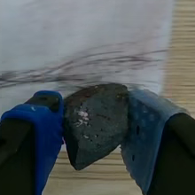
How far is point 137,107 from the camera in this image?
0.406 feet

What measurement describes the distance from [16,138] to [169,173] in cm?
4.8

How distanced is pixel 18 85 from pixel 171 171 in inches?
2.22

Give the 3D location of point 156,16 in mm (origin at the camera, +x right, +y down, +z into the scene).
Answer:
(18, -25, 109)

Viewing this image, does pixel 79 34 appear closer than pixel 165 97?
Yes

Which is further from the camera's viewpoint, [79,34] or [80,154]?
[80,154]

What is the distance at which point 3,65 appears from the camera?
0.367ft

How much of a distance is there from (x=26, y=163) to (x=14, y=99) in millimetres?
24

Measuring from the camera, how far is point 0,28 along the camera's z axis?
107 mm

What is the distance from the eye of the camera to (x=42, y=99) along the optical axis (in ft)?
0.38

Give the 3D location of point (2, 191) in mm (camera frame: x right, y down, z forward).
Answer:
(-25, 25, 89)

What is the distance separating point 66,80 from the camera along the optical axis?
0.382 ft

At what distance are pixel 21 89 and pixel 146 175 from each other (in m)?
0.05

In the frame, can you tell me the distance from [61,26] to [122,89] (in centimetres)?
3.0

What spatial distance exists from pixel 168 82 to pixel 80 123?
0.04 meters

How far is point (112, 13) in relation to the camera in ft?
0.35

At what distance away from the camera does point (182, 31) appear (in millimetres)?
126

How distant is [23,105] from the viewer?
117 millimetres

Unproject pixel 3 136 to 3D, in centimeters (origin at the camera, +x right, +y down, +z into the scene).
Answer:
(-2.8, 1.2, 10.2)

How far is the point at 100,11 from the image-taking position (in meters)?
0.11
